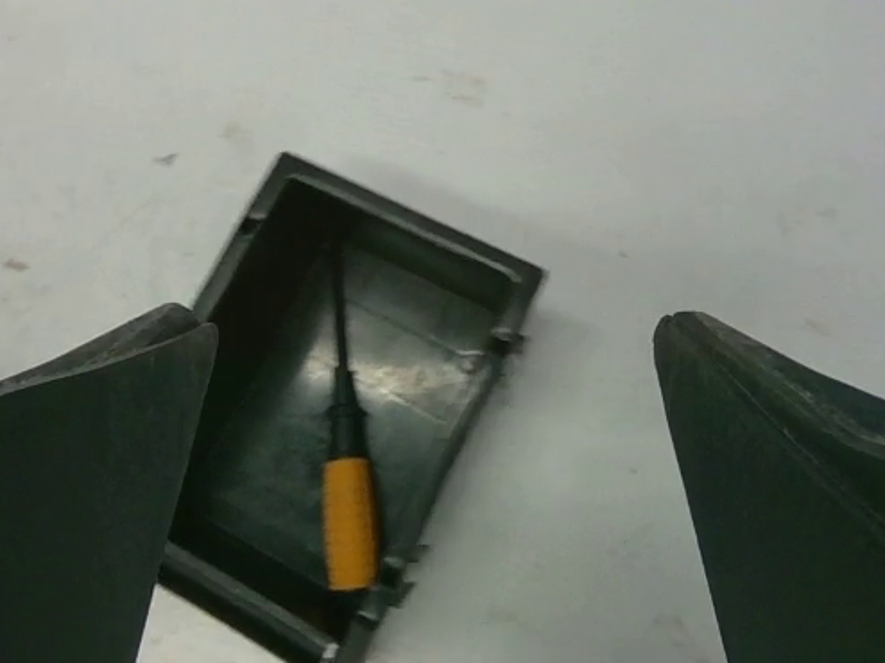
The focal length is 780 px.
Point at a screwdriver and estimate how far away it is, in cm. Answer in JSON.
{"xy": [348, 466], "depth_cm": 33.7}
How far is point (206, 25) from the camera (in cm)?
42.7
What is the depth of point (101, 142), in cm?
41.1
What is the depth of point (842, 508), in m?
0.08
